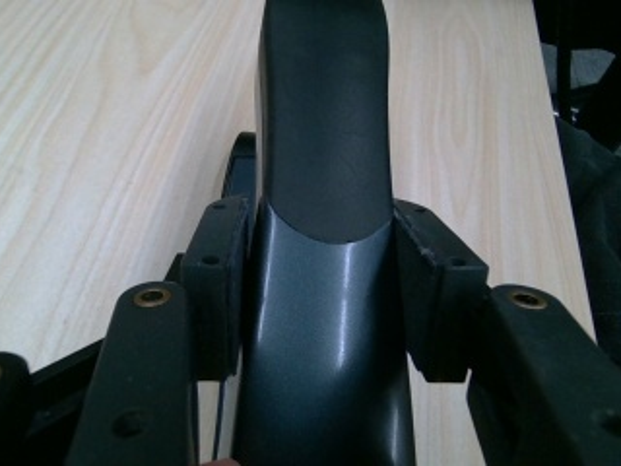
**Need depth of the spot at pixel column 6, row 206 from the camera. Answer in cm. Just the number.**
17.2

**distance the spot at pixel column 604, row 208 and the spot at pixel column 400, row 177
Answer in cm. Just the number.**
12.4

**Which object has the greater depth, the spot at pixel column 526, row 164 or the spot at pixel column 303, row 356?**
spot at pixel column 526, row 164

